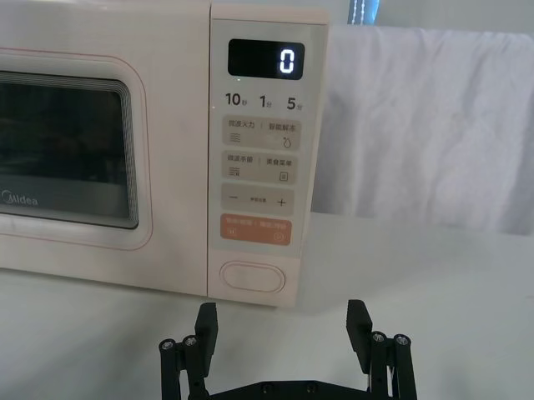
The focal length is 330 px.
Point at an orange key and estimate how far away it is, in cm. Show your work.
Position in the image: (256, 229)
Edges: (220, 225), (291, 233)
Span in pixels = sqrt((291 - 220)^2 + (233 - 225)^2) = 71 px
Actual span: about 5.8 cm
Depth = focal length * actual span / span in pixels = 330 * 5.8 / 71 = 27.0 cm
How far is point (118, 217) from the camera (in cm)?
29.0
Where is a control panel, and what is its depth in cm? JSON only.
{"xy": [259, 149], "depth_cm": 24.7}
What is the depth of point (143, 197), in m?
0.28
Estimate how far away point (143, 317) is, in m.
0.29
